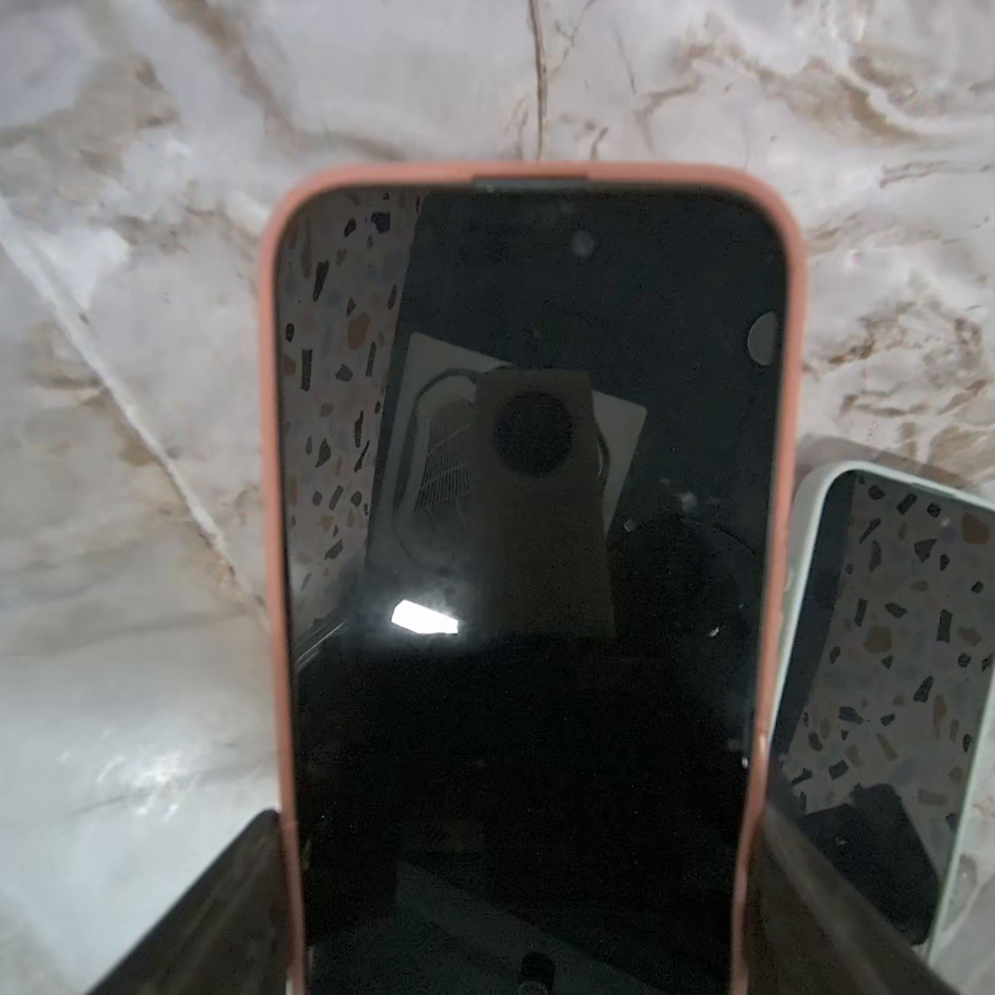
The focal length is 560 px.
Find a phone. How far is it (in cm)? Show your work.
Location: (532, 329)
Edges: (269, 577), (784, 577)
Size in the image = 784 - 269 = 515 px
Physical size ≈ 7.1 cm
Depth = focal length · physical size / size in the image = 560 · 7.1 / 515 = 7.7 cm
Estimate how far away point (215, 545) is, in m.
0.13
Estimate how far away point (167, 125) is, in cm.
12.9
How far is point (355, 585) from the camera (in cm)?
7.8
